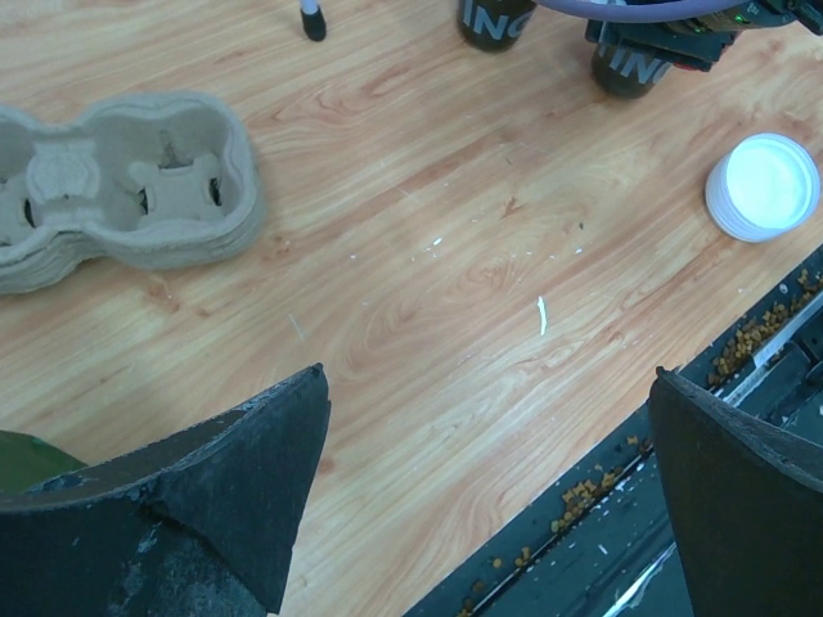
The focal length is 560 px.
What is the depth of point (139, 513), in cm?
6.8
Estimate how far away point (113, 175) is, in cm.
35.4
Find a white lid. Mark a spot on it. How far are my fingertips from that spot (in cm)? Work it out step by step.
Where the fingertips would meet: pixel (488, 379), depth ≈ 14.9 cm
White lid: pixel (765, 179), depth ≈ 51.6 cm
Ahead = object depth − fingertip depth = 51.6 − 14.9 = 36.7 cm
Right of the fingertips ≈ 25.6 cm
Down from the fingertips ≈ -14.3 cm
Total distance = √(ahead² + right² + down²) = √(36.7² + 25.6² + (-14.3)²) = 47.0 cm
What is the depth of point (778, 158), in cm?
51.8
